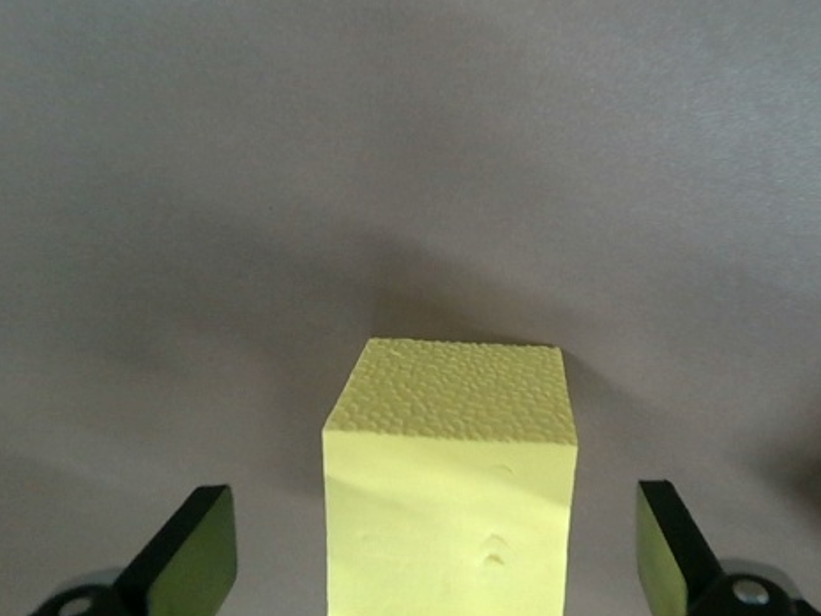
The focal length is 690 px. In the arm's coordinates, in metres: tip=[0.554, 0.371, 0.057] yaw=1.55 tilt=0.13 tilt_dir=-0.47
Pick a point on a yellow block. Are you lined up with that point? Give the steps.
Yellow block: at (451, 445)
Where the gripper would land: (436, 494)
Gap right in the picture ≈ 0.004 m
Gap up in the picture ≈ 0.013 m
Picture right, in the arm's axes = (cos(yaw), sin(yaw)) = (cos(1.55), sin(1.55)) = (0.021, 1.000)
Picture up, in the arm's axes = (-sin(yaw), cos(yaw)) = (-1.000, 0.021)
Move = gap right × picture right + gap up × picture up = 0.004 × (0.021, 1.000) + 0.013 × (-1.000, 0.021) = (-0.013, 0.004) m
Target = tip + move = (0.554, 0.371) + (-0.013, 0.004) = (0.541, 0.375) m
Distance to move = √((-0.013)² + 0.004²) = 0.014 m
Lined up (within 0.02 m)? 0.014 < 0.02, so yes
